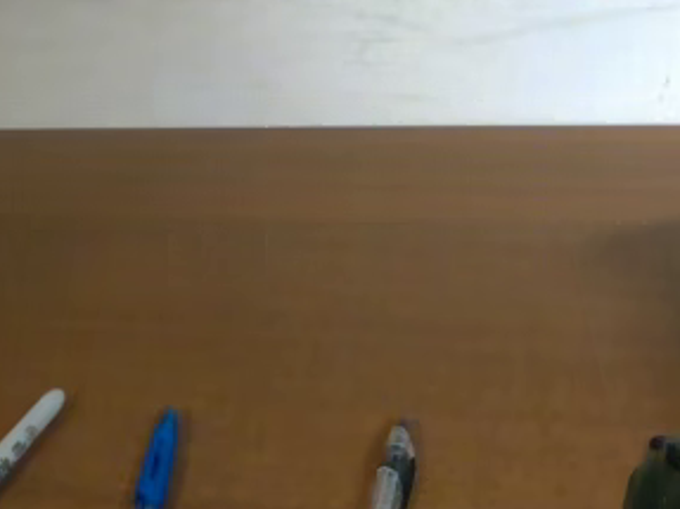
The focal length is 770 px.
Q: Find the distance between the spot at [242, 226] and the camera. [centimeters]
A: 50.4 cm.
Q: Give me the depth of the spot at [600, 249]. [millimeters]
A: The depth is 460 mm.
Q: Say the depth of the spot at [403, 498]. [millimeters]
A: Roughly 310 mm from the viewpoint.
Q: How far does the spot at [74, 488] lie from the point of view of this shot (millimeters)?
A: Estimated at 322 mm.
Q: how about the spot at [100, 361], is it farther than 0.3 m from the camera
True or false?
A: True
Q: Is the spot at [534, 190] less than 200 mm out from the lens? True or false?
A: False
